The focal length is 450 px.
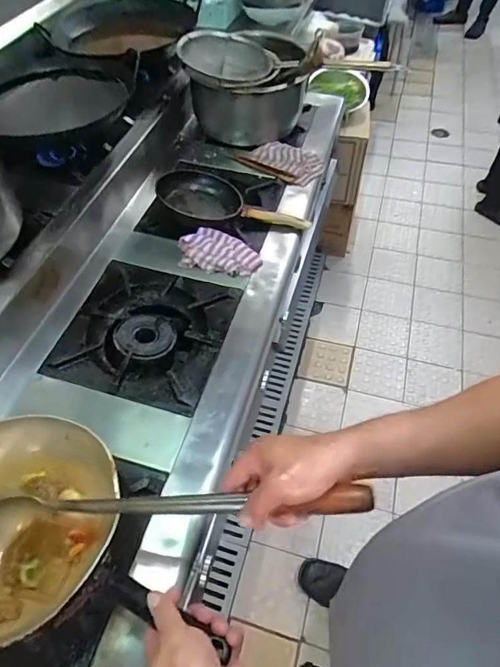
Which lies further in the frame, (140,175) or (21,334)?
(140,175)

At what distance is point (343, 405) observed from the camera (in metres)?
1.689

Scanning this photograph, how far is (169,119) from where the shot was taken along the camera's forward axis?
1209mm

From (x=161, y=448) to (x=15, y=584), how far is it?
0.860ft

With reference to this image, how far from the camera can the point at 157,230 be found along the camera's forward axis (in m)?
1.053

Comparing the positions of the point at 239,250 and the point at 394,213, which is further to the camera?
the point at 394,213

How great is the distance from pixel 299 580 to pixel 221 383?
33.15 inches

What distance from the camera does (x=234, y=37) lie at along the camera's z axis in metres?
1.256

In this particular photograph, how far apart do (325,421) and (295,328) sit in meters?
0.403

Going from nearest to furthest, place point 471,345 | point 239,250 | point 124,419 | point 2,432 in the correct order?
point 2,432 < point 124,419 < point 239,250 < point 471,345

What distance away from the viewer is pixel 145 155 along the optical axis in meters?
1.197

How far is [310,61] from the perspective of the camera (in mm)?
1221

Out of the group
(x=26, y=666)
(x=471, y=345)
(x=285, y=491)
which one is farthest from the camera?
(x=471, y=345)

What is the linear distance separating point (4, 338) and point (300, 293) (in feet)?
4.447

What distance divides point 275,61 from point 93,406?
1.041m

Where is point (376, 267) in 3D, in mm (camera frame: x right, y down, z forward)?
(591, -311, 2124)

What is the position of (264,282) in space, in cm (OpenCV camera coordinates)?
(3.1, -11.0, 97.5)

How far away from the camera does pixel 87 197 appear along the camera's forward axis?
3.285ft

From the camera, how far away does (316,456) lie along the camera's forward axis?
17.90 inches

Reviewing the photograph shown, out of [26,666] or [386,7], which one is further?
[386,7]

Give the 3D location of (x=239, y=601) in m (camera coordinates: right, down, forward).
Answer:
(-0.031, 0.758, 1.287)

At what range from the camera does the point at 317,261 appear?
2122 mm

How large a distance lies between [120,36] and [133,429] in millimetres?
1319
